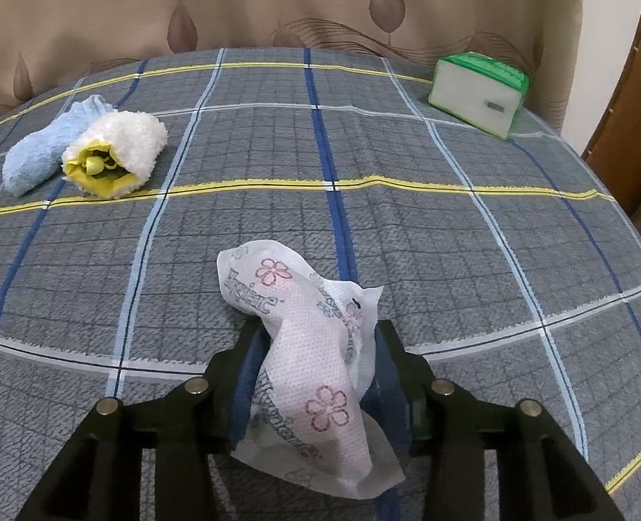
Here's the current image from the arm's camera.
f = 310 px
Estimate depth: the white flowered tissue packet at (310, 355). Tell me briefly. Its depth is about 9.2 cm.
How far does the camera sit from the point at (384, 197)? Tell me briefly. Close to 18.2 cm.
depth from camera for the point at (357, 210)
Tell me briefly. Approximately 17.2 cm.
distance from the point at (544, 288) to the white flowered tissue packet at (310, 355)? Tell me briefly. roughly 14.7 cm
